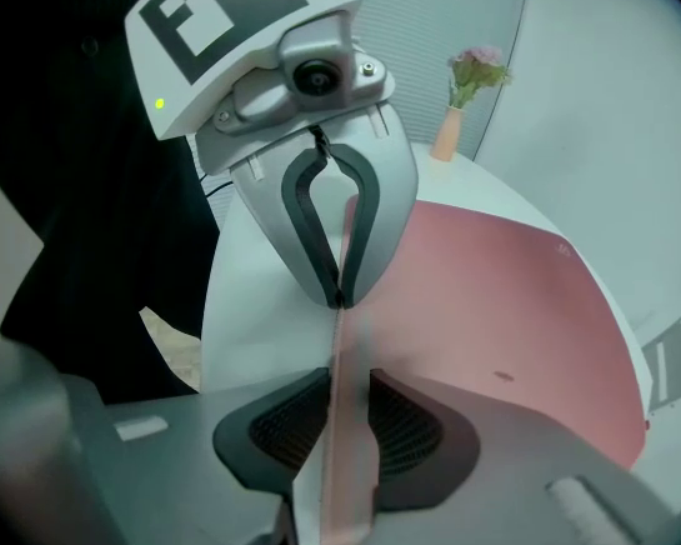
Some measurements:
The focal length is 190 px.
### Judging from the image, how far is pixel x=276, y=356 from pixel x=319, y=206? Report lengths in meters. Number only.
0.172

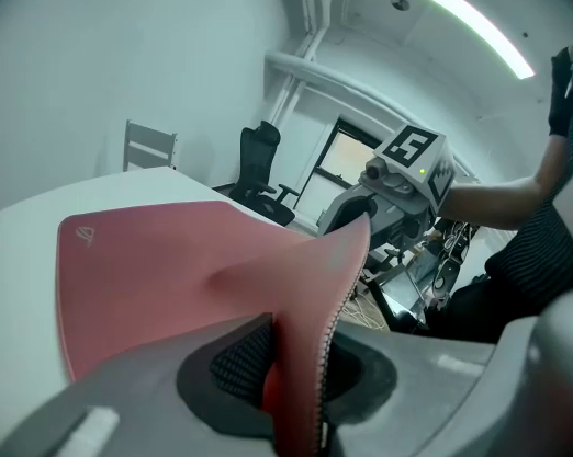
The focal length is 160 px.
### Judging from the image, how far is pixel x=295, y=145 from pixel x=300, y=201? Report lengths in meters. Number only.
0.889

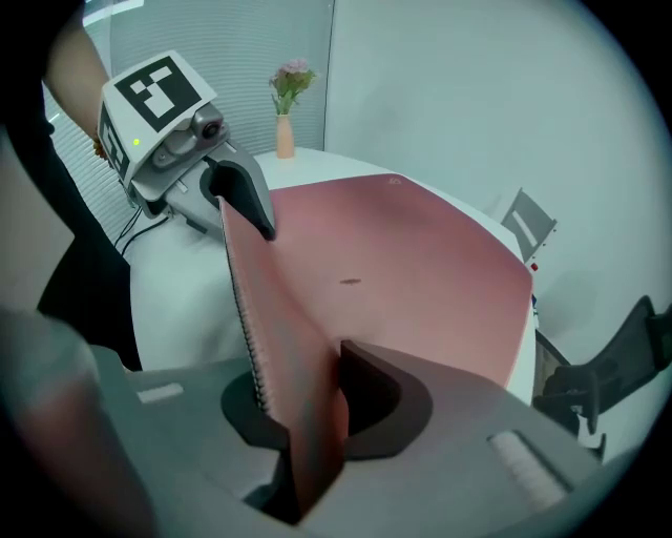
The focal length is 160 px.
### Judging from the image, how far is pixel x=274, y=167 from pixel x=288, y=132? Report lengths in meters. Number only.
0.134

